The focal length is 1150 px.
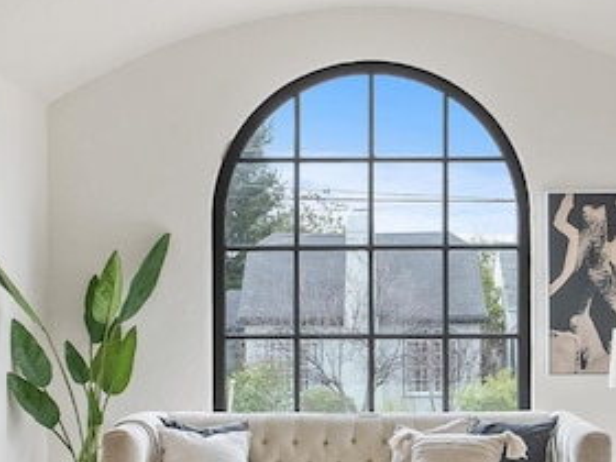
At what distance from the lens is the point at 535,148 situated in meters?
6.61

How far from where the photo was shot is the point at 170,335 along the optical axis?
6636 mm

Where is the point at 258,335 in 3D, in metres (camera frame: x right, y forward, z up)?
(-0.29, 6.72, -0.61)

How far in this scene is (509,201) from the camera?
6700 mm

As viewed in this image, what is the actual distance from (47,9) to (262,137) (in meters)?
1.74

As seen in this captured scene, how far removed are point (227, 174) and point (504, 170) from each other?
162cm

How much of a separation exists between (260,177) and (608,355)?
225 centimetres

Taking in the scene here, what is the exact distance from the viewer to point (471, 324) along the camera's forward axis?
262 inches

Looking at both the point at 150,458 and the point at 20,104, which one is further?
the point at 20,104

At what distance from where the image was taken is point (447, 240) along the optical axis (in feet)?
22.1

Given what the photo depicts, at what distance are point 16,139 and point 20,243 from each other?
548 mm

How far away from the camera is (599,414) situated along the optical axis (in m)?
6.43

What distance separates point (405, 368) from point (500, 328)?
60cm

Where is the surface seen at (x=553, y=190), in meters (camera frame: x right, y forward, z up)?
(1.40, 6.54, 0.23)

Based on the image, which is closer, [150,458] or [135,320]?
[150,458]

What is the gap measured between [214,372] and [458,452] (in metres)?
2.05

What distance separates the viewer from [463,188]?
22.1 feet

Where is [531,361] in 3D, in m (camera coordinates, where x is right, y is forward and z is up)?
(1.28, 6.51, -0.75)

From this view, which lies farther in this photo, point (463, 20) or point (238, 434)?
point (463, 20)

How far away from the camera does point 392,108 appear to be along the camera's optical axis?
6.79m

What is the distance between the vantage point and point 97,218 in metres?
6.73
